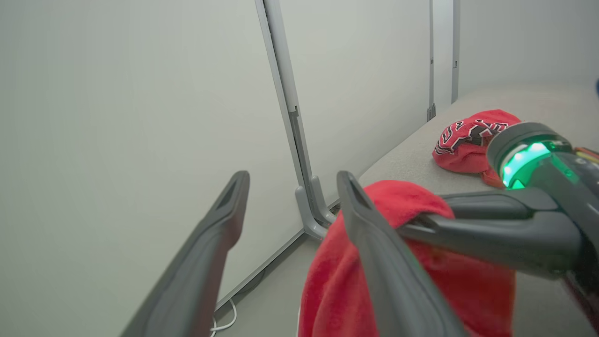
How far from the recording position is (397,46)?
1.044 meters

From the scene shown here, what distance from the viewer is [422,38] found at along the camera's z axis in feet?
3.966

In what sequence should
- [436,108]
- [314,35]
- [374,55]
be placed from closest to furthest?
[314,35]
[374,55]
[436,108]

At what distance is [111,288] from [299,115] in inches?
24.53

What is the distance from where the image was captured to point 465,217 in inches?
4.20

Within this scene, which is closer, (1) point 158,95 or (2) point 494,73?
(1) point 158,95

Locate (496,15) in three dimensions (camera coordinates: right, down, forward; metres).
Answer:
(0.923, -0.683, 1.015)

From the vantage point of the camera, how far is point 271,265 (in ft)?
2.586

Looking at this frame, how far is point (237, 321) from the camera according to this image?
0.629 m

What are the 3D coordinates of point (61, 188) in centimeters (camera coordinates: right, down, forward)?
(-41.4, 4.7, 37.5)

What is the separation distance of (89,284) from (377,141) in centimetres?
107.3

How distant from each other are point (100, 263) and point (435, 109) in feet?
5.784

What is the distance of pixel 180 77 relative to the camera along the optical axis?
18.74 inches

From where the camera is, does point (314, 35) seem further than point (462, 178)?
Yes

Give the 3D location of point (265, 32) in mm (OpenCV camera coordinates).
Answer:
(-90, -338, 591)

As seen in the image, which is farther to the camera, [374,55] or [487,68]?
[487,68]

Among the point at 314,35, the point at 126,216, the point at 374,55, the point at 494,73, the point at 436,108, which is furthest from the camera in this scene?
the point at 436,108

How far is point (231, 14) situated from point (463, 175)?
604mm

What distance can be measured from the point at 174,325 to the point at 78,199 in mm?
510

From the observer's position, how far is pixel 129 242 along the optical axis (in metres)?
0.462

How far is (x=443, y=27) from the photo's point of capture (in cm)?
125.6

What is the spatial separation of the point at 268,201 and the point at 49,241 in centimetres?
47.1

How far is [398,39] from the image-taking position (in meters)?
1.043
